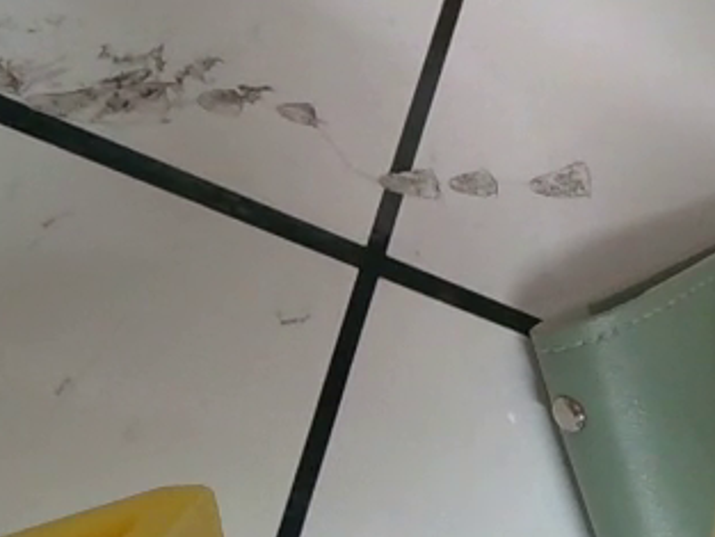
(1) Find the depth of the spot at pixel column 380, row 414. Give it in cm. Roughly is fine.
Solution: The spot at pixel column 380, row 414 is at a depth of 15cm.
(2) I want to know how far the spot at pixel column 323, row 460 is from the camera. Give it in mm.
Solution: The spot at pixel column 323, row 460 is at a depth of 149mm.
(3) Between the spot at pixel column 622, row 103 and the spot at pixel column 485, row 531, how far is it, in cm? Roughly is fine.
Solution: Going straight from the spot at pixel column 485, row 531 to the spot at pixel column 622, row 103 covers 9cm.
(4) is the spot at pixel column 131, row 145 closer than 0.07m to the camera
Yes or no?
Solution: no
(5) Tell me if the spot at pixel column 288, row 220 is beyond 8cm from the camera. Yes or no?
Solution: yes
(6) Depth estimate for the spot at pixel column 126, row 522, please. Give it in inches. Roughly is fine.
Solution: The distance from the camera to the spot at pixel column 126, row 522 is 3in.
